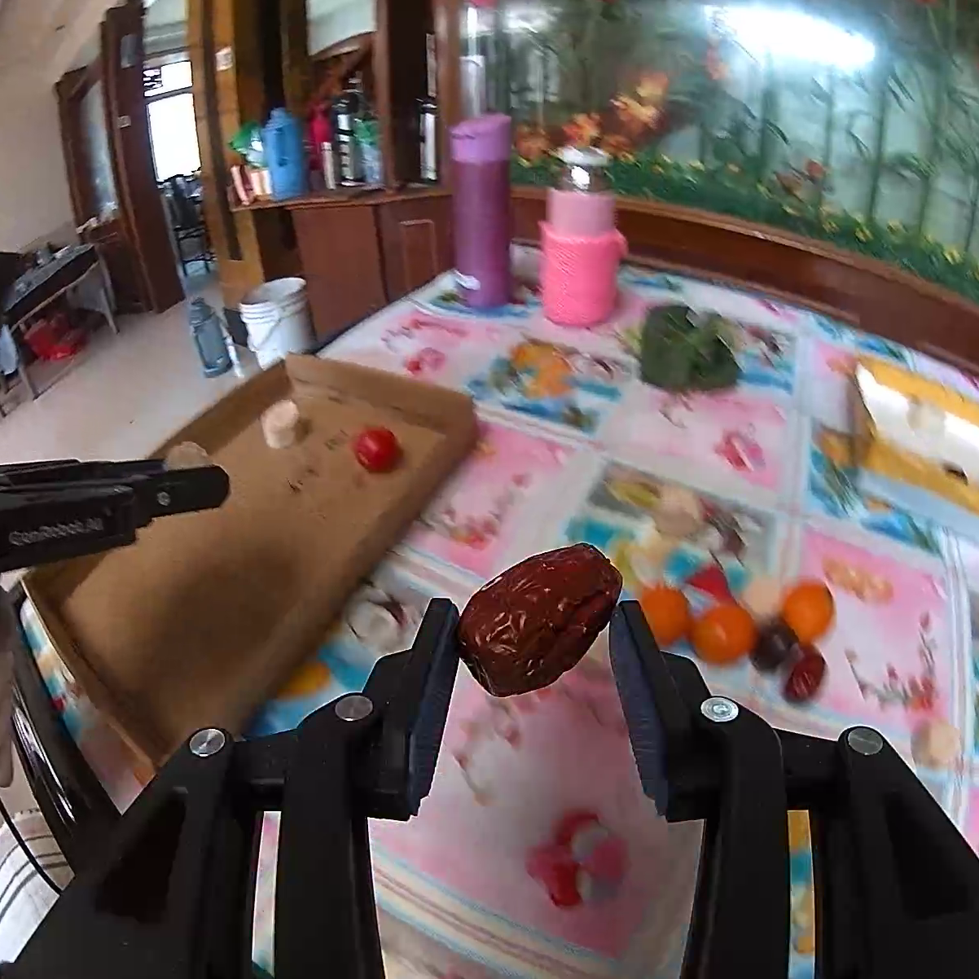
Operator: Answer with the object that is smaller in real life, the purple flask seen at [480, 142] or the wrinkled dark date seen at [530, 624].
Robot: the wrinkled dark date
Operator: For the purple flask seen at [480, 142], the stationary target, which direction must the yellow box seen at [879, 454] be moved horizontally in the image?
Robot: left
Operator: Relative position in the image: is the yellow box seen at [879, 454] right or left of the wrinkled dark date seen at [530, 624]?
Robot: right
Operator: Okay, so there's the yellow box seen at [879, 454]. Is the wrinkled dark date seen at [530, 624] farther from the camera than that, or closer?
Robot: closer
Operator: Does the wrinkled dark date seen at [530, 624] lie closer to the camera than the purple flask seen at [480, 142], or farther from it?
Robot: closer
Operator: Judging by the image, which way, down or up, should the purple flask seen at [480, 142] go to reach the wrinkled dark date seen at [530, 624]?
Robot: down
